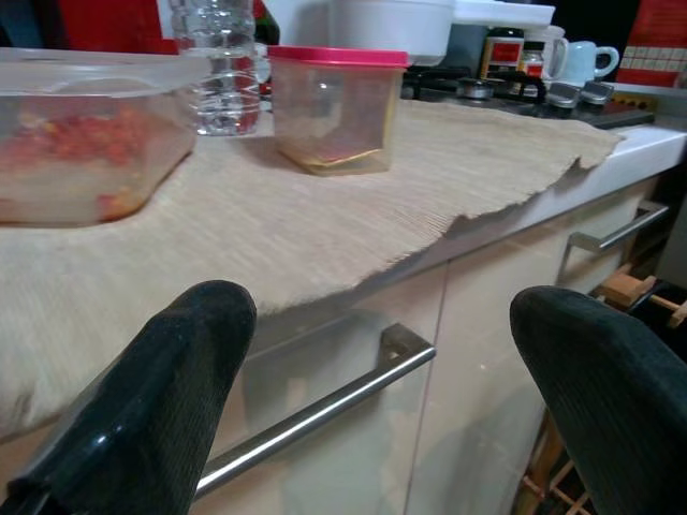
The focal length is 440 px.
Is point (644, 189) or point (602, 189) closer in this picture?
point (602, 189)

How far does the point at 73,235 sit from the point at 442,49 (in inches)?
24.80

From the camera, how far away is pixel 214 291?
91mm

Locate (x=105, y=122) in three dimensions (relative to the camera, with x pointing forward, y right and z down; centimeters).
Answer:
(16.9, -9.4, -5.3)

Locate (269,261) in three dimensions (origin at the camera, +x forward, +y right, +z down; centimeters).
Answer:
(16.1, -2.8, 0.1)

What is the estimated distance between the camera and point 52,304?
0.125m

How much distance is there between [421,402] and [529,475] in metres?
0.492

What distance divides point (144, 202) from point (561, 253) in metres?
0.372

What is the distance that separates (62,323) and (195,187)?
120 mm

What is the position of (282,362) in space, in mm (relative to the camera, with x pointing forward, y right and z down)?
(208, -31, 49)

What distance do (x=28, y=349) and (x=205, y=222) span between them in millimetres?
89

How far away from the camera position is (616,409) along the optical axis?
66mm

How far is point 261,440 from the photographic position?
193mm

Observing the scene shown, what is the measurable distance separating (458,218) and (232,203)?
0.368 ft

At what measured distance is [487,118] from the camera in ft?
1.362

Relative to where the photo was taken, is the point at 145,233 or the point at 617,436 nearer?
the point at 617,436

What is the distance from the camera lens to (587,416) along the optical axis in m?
0.074

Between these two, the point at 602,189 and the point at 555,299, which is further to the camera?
the point at 602,189

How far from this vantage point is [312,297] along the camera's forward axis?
0.494 feet

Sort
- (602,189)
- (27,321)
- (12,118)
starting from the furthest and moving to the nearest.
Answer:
(602,189), (12,118), (27,321)

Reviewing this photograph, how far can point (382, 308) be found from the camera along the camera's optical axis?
0.249 meters

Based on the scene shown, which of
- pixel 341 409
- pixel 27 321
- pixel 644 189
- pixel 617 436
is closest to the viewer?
pixel 617 436

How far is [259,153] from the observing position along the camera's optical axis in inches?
11.45
